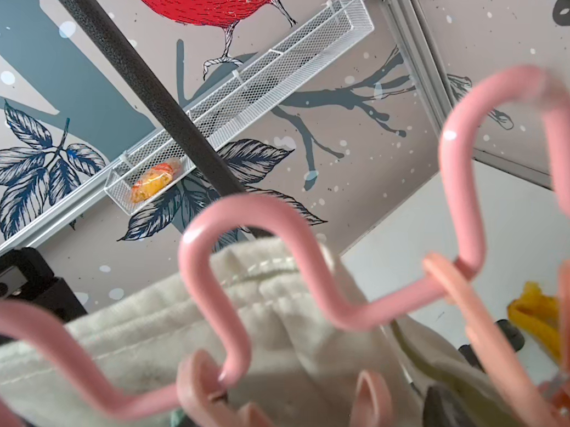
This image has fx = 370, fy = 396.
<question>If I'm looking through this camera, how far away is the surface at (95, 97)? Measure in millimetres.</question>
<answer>About 591 millimetres from the camera.</answer>
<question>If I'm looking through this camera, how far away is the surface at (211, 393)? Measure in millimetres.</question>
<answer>About 86 millimetres from the camera.</answer>
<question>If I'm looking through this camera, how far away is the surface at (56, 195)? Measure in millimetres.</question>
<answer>About 629 millimetres from the camera.</answer>
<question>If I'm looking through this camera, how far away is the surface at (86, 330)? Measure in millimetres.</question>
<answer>About 104 millimetres from the camera.</answer>
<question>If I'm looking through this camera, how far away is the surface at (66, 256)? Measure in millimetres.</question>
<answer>About 668 millimetres from the camera.</answer>
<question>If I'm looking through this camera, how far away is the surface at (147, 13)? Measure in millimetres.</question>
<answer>About 565 millimetres from the camera.</answer>
